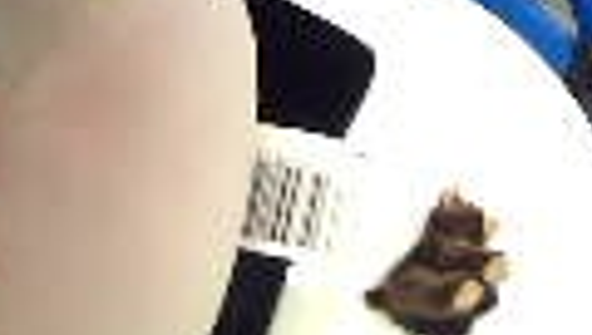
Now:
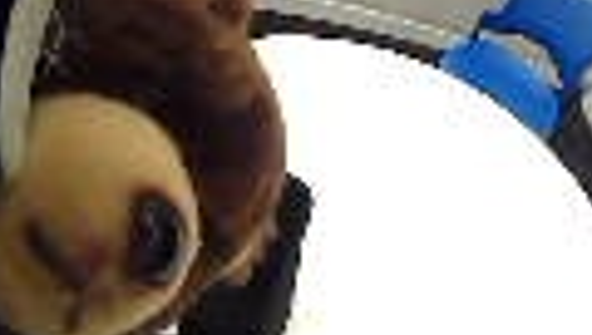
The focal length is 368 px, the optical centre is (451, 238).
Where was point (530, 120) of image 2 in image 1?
[551, 62]
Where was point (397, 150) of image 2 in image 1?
[423, 66]
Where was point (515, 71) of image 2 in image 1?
[534, 10]
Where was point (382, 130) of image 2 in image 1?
[410, 46]
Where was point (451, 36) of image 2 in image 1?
out of view
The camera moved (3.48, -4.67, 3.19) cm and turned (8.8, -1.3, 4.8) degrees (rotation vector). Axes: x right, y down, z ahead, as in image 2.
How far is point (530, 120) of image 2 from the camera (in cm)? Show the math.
Match in image 1: (551, 62)
Lens distortion: too large to triangulate
Depth ≈ 125.8 cm
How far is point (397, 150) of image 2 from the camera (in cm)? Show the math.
Match in image 1: (423, 66)
Lens distortion: too large to triangulate
Depth ≈ 58.0 cm
